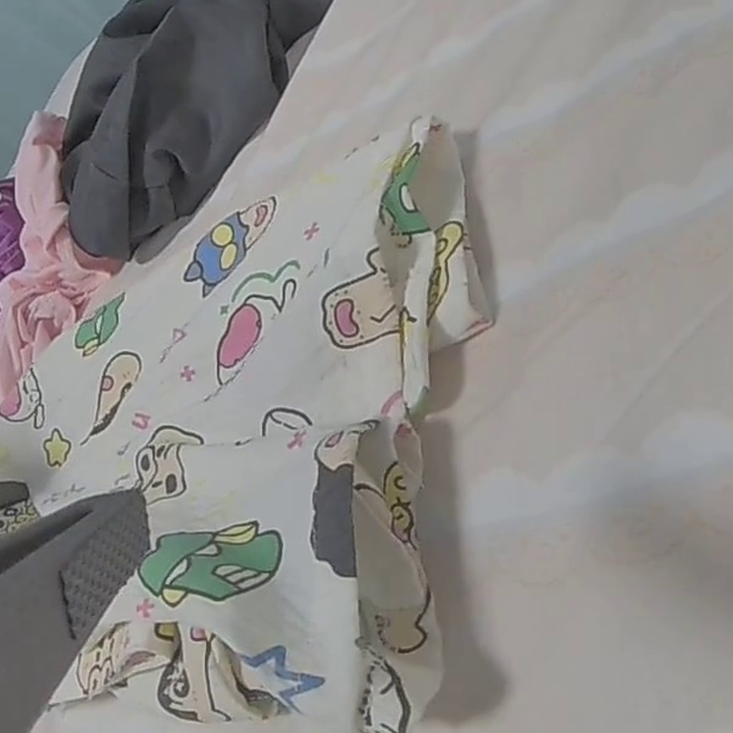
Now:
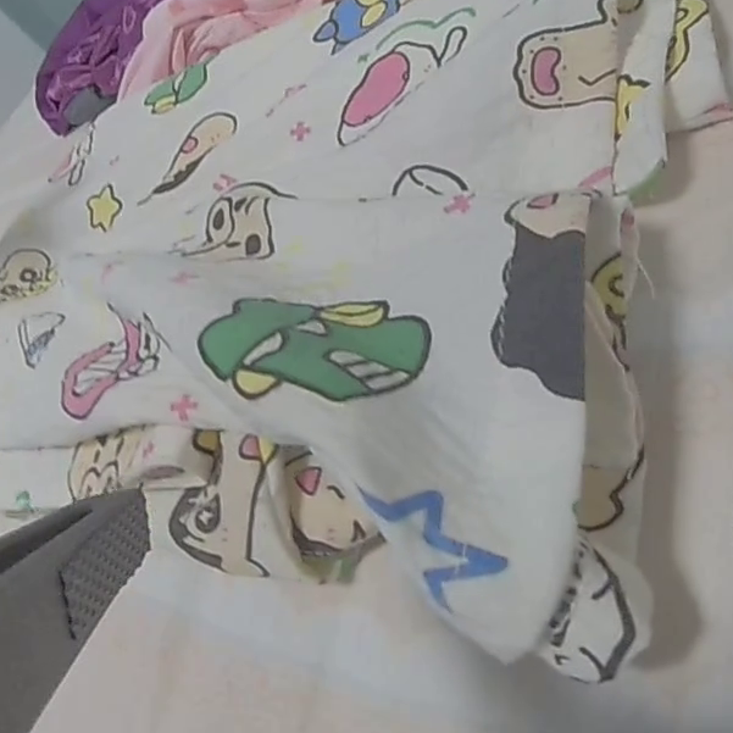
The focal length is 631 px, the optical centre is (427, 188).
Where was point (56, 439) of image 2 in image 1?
out of view
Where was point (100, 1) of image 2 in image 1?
out of view
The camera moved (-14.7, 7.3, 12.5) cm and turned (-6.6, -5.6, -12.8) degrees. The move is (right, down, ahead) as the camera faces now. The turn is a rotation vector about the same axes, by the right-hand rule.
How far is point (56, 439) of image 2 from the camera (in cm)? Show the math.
Match in image 1: out of view, so can't triangulate
Estimated depth ≈ 18.0 cm
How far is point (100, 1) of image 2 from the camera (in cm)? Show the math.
Match in image 1: out of view, so can't triangulate
Estimated depth ≈ 50.2 cm
